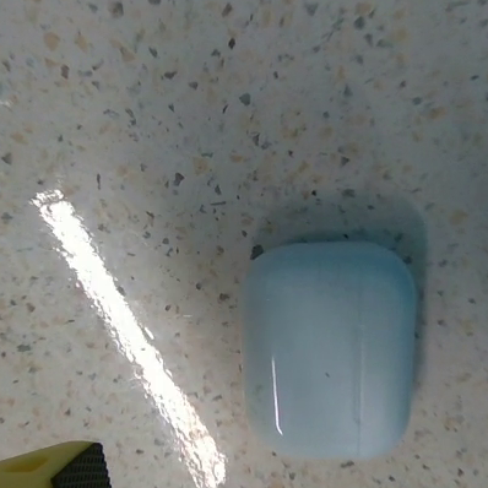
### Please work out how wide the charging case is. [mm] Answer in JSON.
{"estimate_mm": 43}

